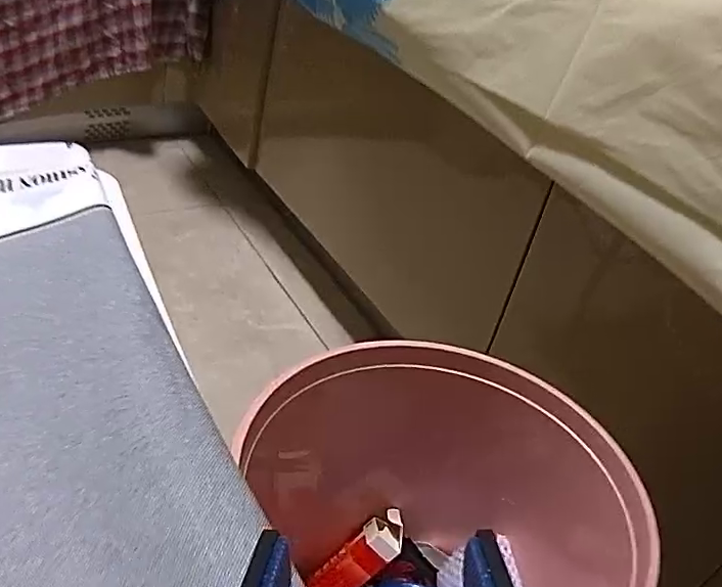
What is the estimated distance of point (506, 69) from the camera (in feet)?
1.463

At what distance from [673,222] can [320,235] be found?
586mm

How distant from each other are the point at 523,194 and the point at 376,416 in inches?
9.25

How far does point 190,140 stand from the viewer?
136.4 centimetres

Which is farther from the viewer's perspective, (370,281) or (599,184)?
(370,281)

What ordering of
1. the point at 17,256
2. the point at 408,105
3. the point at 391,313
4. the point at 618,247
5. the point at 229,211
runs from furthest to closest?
the point at 229,211 > the point at 391,313 > the point at 408,105 > the point at 618,247 > the point at 17,256

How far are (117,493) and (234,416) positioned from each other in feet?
1.621

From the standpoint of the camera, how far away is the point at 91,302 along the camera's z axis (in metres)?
0.332

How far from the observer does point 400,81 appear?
2.175 feet

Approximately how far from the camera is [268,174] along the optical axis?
100.3 cm

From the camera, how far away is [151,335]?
31.4 cm

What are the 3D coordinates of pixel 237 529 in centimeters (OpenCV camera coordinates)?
(-4.8, 9.0, 22.8)

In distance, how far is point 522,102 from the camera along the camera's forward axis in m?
0.436

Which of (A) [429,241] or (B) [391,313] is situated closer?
(A) [429,241]

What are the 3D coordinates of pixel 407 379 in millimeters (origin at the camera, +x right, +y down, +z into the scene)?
(32, 59, 430)

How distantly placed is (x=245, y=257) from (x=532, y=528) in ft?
2.285

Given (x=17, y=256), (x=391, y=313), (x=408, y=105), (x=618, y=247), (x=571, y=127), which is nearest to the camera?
(x=17, y=256)

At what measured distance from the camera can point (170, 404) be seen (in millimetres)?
277

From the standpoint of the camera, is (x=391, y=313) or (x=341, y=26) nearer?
(x=341, y=26)

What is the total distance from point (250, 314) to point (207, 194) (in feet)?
1.245

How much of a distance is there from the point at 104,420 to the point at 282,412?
0.129m

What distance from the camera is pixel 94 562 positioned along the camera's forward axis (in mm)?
209

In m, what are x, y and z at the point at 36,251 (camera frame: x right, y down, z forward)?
(-0.208, -0.033, 0.368)
